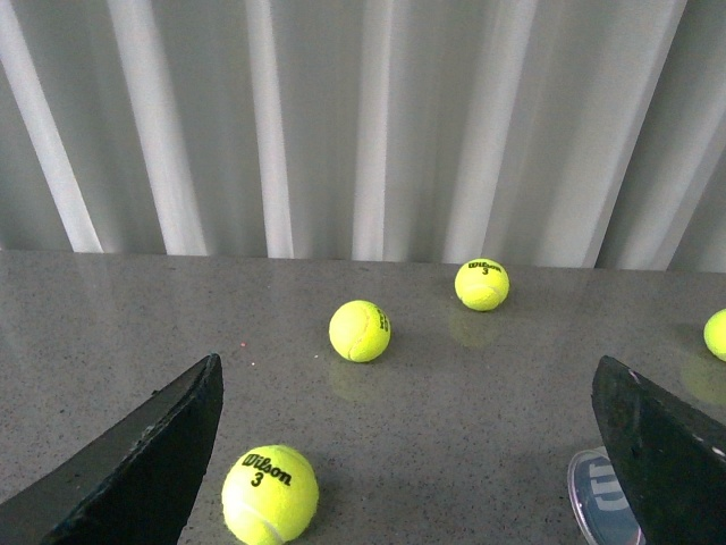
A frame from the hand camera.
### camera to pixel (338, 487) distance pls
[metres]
About 0.372 metres.

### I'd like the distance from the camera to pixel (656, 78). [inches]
I'd estimate 22.0 inches.

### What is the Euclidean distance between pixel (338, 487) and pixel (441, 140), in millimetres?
roughly 465 millimetres

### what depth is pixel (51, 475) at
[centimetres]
Depth: 6.4 centimetres.

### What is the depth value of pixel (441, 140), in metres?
0.630 metres or so.

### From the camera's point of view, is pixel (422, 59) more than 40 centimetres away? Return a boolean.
True

